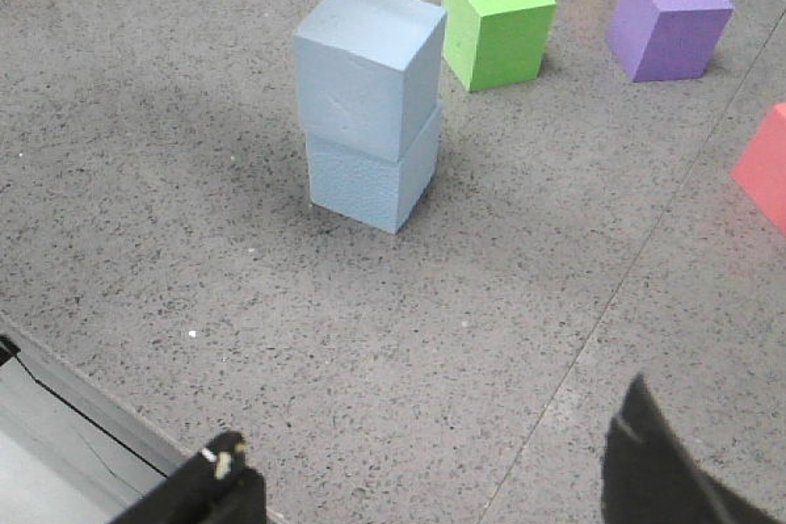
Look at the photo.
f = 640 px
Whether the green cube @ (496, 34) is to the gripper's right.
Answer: yes
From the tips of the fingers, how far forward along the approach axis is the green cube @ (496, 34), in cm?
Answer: 39.4cm ahead.
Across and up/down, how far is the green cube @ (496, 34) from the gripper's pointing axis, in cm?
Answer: Shift 5.1cm right and 8.2cm up.
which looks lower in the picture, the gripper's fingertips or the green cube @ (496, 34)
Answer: The gripper's fingertips are lower in the picture.
